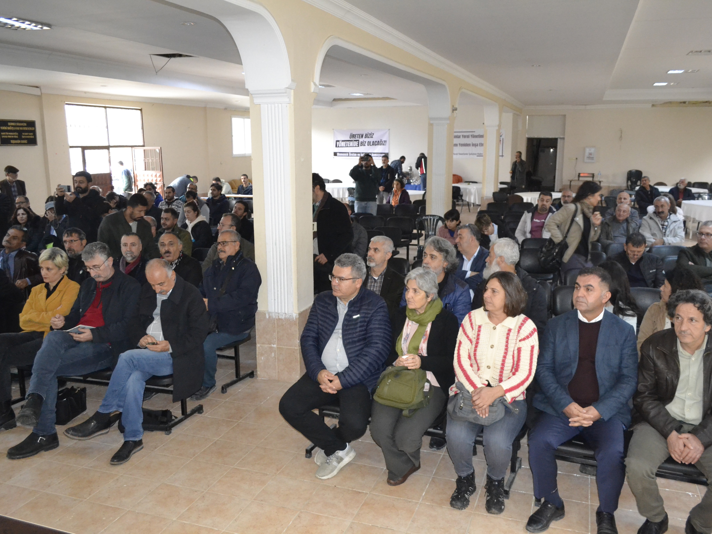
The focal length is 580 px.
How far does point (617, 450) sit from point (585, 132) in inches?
641

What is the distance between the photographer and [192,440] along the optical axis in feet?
12.0

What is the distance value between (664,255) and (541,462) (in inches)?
128

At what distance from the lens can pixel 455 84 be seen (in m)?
8.90

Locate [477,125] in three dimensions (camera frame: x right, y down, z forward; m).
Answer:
(3.62, -4.21, 17.14)

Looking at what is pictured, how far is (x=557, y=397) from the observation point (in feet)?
9.34

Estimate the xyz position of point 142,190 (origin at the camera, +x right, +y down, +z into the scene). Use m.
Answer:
(-3.55, -1.27, 9.64)

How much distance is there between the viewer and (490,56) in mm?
7678

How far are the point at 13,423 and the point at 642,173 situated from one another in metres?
17.0

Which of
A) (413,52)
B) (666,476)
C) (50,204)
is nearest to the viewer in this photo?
(666,476)

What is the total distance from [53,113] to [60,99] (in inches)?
14.2

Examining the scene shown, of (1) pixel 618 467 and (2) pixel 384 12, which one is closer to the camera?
(1) pixel 618 467

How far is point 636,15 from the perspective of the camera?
5904mm

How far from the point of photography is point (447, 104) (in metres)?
8.56

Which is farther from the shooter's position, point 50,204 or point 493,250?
point 50,204

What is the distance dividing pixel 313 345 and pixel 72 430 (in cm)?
158

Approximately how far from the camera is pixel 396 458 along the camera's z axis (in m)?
3.11

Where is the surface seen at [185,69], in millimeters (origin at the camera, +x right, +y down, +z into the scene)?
(-3156, -3665, 10742)

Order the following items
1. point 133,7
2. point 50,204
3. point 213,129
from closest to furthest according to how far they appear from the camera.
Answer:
point 133,7 < point 50,204 < point 213,129

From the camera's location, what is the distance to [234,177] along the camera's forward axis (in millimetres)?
18401

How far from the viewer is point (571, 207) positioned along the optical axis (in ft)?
17.6

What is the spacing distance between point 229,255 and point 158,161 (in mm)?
12315

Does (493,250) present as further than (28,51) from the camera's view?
No
